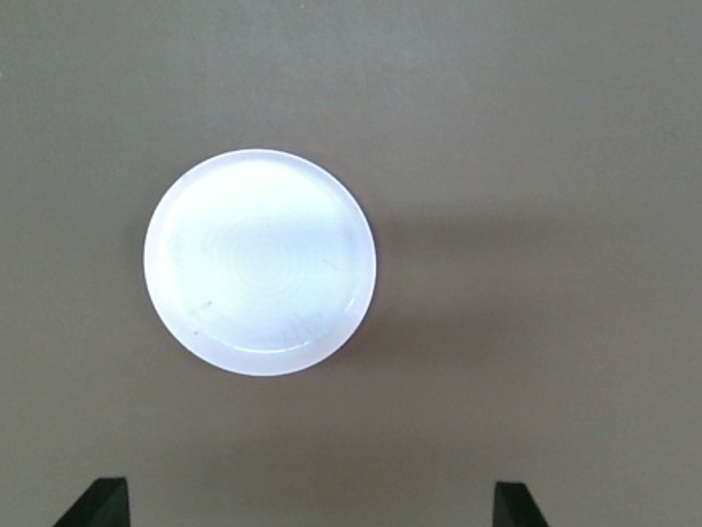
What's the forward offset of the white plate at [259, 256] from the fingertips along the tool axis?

13.9 in

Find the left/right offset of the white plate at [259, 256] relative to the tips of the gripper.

left: 2.6 in

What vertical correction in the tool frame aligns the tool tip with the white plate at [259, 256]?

up: 1.2 in

